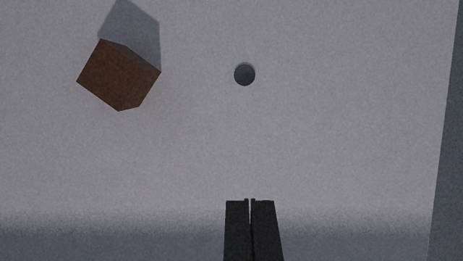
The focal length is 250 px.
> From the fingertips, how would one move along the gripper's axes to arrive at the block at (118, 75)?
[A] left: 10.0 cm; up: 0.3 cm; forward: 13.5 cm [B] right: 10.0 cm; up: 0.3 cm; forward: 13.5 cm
A
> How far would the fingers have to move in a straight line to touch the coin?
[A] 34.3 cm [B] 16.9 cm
B
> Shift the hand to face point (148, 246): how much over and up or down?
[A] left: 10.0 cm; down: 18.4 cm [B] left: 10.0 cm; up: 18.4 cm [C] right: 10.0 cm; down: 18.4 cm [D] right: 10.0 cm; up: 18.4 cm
A
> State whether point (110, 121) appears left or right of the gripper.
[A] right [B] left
B
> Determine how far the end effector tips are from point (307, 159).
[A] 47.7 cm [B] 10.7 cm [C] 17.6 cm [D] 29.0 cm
C
